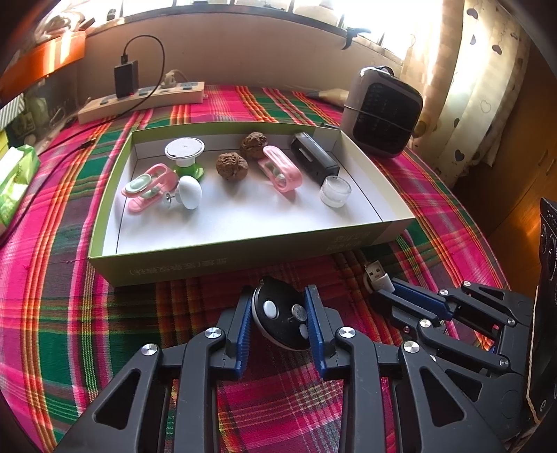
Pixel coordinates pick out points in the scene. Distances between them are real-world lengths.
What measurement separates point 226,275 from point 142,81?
527mm

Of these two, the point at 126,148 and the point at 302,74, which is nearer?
the point at 126,148

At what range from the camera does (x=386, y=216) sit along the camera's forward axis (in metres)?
0.193

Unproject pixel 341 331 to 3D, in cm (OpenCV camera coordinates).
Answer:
(2.5, 3.8, 7.7)

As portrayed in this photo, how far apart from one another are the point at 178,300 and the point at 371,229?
0.139 meters

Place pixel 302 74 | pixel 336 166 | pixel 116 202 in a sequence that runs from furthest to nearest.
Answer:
pixel 302 74 > pixel 336 166 > pixel 116 202

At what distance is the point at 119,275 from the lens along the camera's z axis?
0.098 m

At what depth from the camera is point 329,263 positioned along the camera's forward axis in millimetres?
157

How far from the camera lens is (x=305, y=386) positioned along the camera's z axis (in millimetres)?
102

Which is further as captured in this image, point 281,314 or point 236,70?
point 236,70

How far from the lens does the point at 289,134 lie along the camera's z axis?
0.724 ft

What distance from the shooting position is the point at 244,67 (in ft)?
1.289

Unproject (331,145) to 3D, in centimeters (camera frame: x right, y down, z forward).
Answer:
(6.7, -11.6, 25.0)

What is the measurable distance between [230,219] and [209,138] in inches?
3.91

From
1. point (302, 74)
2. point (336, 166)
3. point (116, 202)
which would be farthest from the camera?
point (302, 74)

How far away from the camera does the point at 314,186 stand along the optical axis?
20.6 cm

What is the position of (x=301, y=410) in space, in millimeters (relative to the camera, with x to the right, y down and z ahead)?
(13, 98, 92)

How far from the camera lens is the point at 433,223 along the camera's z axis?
0.231 metres

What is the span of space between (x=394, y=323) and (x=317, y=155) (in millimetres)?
161

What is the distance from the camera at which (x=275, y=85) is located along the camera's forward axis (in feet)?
1.464

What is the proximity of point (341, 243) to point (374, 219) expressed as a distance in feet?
0.242

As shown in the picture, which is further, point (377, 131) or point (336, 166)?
point (377, 131)

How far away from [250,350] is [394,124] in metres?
0.321
